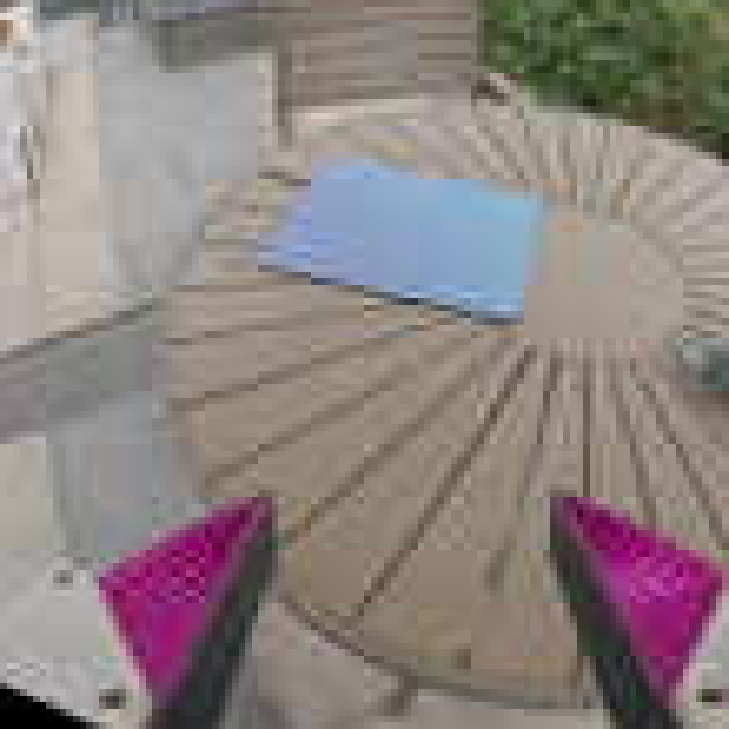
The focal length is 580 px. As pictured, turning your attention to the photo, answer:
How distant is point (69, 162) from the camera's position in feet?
7.23

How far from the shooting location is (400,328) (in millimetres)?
514

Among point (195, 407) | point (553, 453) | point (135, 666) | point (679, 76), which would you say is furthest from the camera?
point (679, 76)

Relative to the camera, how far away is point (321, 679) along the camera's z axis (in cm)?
100.7

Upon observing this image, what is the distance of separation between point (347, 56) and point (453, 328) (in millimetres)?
897

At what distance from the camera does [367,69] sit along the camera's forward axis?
1.16 metres

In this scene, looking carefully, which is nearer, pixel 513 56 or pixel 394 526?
pixel 394 526

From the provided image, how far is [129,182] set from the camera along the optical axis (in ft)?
6.77

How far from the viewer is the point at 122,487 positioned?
1257 mm

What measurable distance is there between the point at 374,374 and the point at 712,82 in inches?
77.91

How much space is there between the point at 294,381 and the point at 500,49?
2.53 m

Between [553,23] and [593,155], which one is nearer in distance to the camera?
[593,155]

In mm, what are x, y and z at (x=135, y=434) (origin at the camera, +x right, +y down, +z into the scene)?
(-562, 183, 1345)

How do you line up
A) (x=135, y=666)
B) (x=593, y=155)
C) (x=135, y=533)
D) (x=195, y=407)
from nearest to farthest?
(x=135, y=666), (x=195, y=407), (x=593, y=155), (x=135, y=533)

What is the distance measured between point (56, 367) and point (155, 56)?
2463 mm

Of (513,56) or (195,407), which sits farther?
(513,56)

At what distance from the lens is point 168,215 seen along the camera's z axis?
1.90m

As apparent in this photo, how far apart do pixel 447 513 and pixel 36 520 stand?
1.19 metres

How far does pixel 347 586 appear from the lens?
1.198 feet

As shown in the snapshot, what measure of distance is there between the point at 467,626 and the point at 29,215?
2.23 meters

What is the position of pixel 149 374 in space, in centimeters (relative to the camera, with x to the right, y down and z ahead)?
(-56.8, 3.9, 145.9)

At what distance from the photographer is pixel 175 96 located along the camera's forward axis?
257.8 centimetres

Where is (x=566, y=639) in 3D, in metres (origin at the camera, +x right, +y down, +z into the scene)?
(0.125, 0.184, 0.332)
